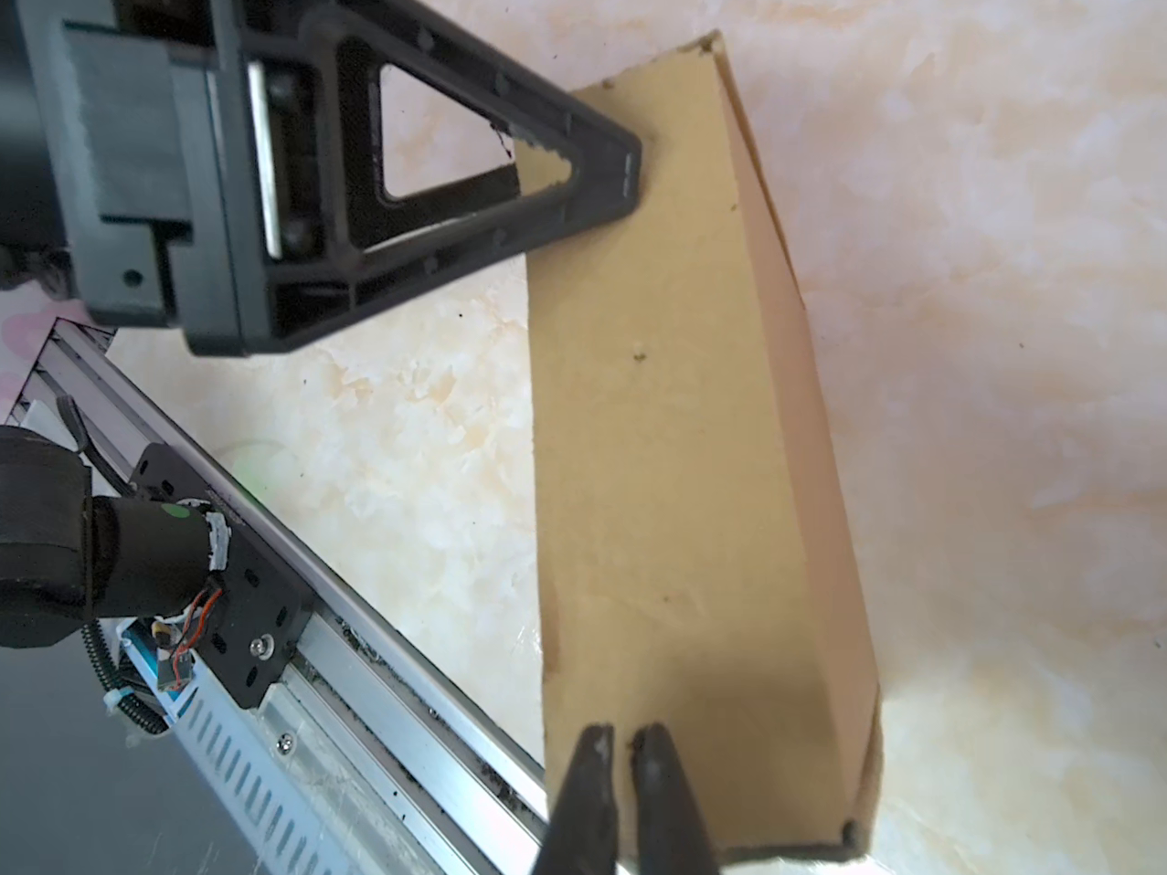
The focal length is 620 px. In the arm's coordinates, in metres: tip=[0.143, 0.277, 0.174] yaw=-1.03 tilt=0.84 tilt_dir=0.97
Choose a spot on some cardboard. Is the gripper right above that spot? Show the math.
Cardboard: pixel (700, 593)
Going straight down, the gripper lands at: (796, 658)
Gap right in the image ~ 0.009 m (measured parallel to the ground, though from here the point appears left of the landing spot)
Gap up in the image ~ 0.023 m
Image right, in the arm's axes = (cos(yaw), sin(yaw)) = (cos(-1.03), sin(-1.03)) = (0.515, -0.857)
Image up, in the arm's axes = (-sin(yaw), cos(yaw)) = (0.857, 0.515)
Move = gap right * image right + gap up * image up = 0.009 * (0.515, -0.857) + 0.023 * (0.857, 0.515) = (0.024, 0.004) m
Goal = tip + move = (0.143, 0.277) + (0.024, 0.004) = (0.167, 0.281) m
Length of the move = sqrt(0.024**2 + 0.004**2) = 0.024 m
Lined up (within 0.02 m)? 0.024 >= 0.02, so no
